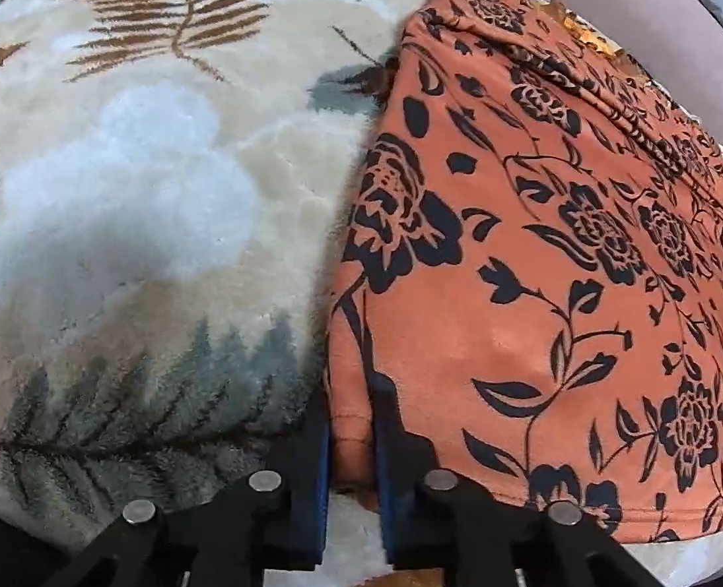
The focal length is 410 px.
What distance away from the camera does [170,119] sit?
131 mm

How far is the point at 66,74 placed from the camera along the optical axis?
0.133 metres

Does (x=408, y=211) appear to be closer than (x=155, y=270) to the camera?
No

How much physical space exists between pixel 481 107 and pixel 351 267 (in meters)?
0.149

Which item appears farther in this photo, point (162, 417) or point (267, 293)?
point (267, 293)

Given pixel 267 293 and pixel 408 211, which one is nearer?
pixel 267 293

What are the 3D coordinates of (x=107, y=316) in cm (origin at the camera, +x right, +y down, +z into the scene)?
(-7.8, 0.7, 10.8)

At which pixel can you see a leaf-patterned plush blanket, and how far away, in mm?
(98, 215), 114 mm

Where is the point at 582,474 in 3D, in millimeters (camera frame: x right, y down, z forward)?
(93, 75, 139)

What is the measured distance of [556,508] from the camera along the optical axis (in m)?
0.062

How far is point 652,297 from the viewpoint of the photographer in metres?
0.198

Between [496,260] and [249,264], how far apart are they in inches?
3.89

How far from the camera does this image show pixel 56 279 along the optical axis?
0.105 meters

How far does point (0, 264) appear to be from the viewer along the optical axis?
10.0 cm

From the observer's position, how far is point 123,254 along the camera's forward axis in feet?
0.372

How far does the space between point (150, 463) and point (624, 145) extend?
0.385 metres

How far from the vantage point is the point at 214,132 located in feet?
0.446

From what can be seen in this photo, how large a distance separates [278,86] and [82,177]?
94 millimetres
